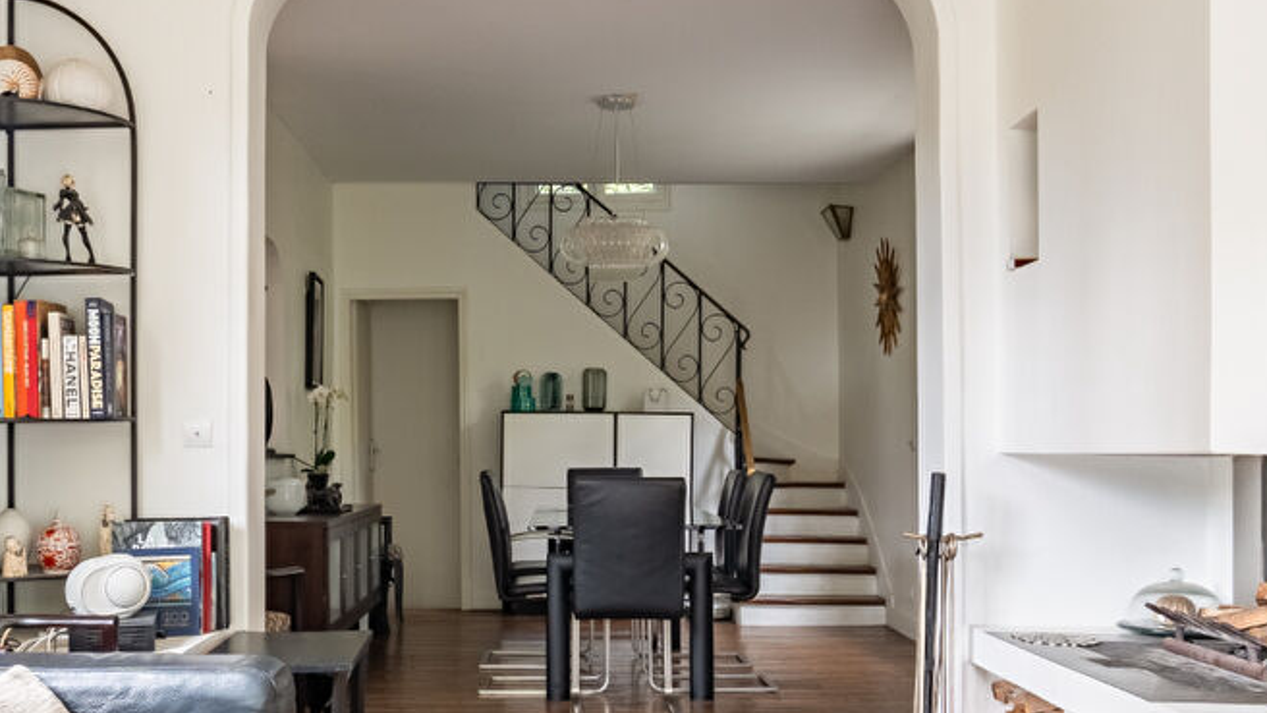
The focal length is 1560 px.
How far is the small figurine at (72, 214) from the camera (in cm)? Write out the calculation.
Edges: (67, 173), (88, 264)
Real size ≈ 28.2 cm
Size in pixels = √((88 − 67)² + (264 − 173)²) = 93 px
Depth = focal length × real size / size in pixels = 1560 × 28.2 / 93 = 473.0 cm
